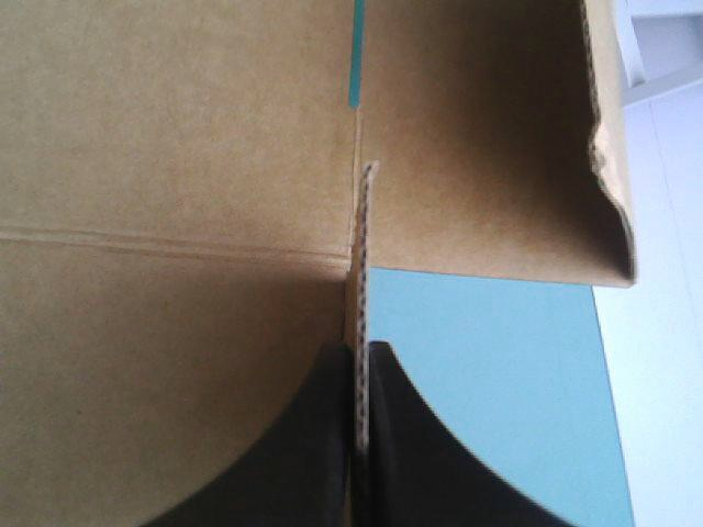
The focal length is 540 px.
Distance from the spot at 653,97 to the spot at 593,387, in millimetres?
They're about 1130 millimetres apart.

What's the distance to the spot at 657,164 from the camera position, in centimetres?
The depth is 159.1 centimetres.

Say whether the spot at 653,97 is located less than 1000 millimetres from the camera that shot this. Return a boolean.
False

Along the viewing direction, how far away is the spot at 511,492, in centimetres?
Depth: 6.8 centimetres.

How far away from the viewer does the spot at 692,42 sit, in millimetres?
It's 1570 millimetres away.

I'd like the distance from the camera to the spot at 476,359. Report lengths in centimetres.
That's 38.3 centimetres.

